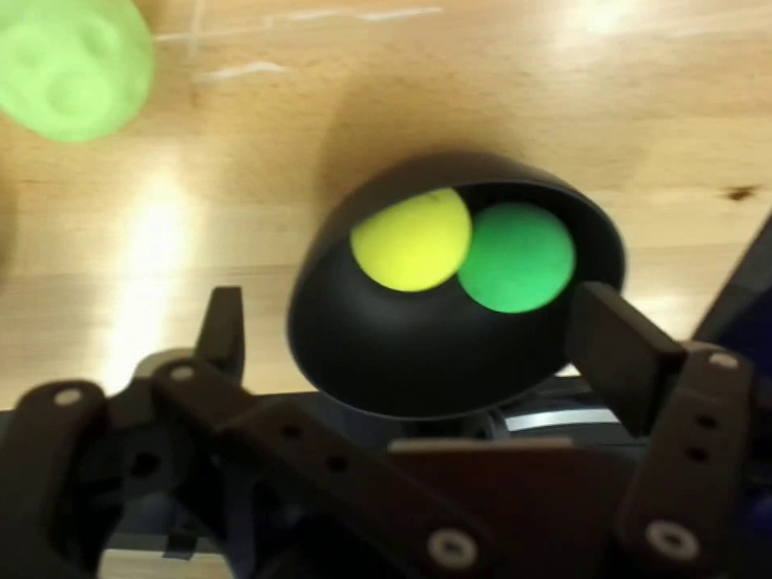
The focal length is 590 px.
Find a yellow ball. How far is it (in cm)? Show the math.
Pixel: (412, 242)
Endpoints: (363, 271), (469, 218)
Size in the image = √((469 - 363)² + (271 - 218)²) = 119 px
Physical size ≈ 6.0 cm
Depth = focal length × physical size / size in the image = 590 × 6.0 / 119 = 29.7 cm
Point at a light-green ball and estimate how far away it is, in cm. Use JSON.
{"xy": [63, 68], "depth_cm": 20.7}
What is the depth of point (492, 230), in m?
0.30
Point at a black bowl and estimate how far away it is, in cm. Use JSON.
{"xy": [429, 355], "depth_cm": 37.1}
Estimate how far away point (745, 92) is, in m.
0.30
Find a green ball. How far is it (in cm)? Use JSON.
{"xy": [516, 257], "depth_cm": 29.5}
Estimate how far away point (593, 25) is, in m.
0.27
